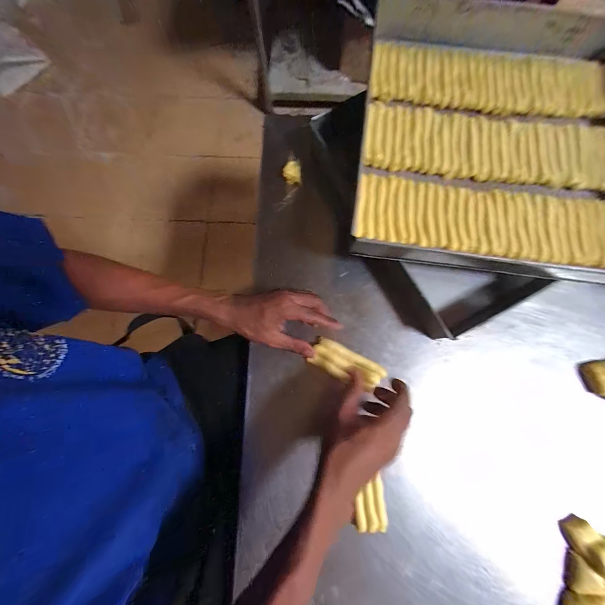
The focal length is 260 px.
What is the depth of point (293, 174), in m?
0.454
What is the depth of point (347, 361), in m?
0.388
